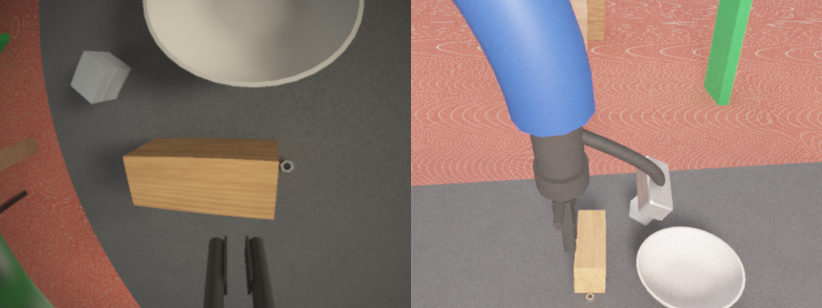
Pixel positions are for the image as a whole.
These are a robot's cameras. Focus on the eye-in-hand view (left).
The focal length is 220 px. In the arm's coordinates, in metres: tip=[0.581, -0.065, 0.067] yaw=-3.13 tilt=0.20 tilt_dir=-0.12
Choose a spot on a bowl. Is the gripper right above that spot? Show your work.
Bowl: pixel (253, 9)
Spot straight below the gripper: (249, 188)
Error right in the image ~ 0.001 m
Error up in the image ~ 0.146 m
Image right, in the arm's axes = (cos(yaw), sin(yaw)) = (cos(-3.13), sin(-3.13)) = (-1.000, -0.012)
Image up, in the arm's axes = (-sin(yaw), cos(yaw)) = (0.012, -1.000)
Move = error right * image right + error up * image up = 0.001 * (-1.000, -0.012) + 0.146 * (0.012, -1.000) = (0.001, -0.146) m
New position = tip + move = (0.581, -0.065) + (0.001, -0.146) = (0.582, -0.211) m
Length of the move = sqrt(0.001**2 + (-0.146)**2) = 0.146 m
Lined up (within 0.02 m)? 0.146 >= 0.02, so no
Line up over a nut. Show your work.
Nut: pixel (286, 161)
Spot straight below the gripper: (249, 188)
Error right in the image ~ 0.029 m
Error up in the image ~ 0.030 m
Image right, in the arm's axes = (cos(yaw), sin(yaw)) = (cos(-3.13), sin(-3.13)) = (-1.000, -0.012)
Image up, in the arm's axes = (-sin(yaw), cos(yaw)) = (0.012, -1.000)
Move = error right * image right + error up * image up = 0.029 * (-1.000, -0.012) + 0.030 * (0.012, -1.000) = (-0.029, -0.030) m
New position = tip + move = (0.581, -0.065) + (-0.029, -0.030) = (0.552, -0.095) m
Length of the move = sqrt((-0.029)**2 + (-0.030)**2) = 0.042 m
Lined up to begin with (within 0.02 m)? 0.042 >= 0.02, so no
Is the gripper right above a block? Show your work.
Block: pixel (205, 175)
Spot straight below the gripper: (249, 188)
Error right in the image ~ -0.024 m
Error up in the image ~ 0.032 m
Image right, in the arm's axes = (cos(yaw), sin(yaw)) = (cos(-3.13), sin(-3.13)) = (-1.000, -0.012)
Image up, in the arm's axes = (-sin(yaw), cos(yaw)) = (0.012, -1.000)
Move = error right * image right + error up * image up = -0.024 * (-1.000, -0.012) + 0.032 * (0.012, -1.000) = (0.024, -0.032) m
New position = tip + move = (0.581, -0.065) + (0.024, -0.032) = (0.605, -0.097) m
Length of the move = sqrt(0.024**2 + (-0.032)**2) = 0.040 m
Lined up (within 0.02 m)? 0.040 >= 0.02, so no
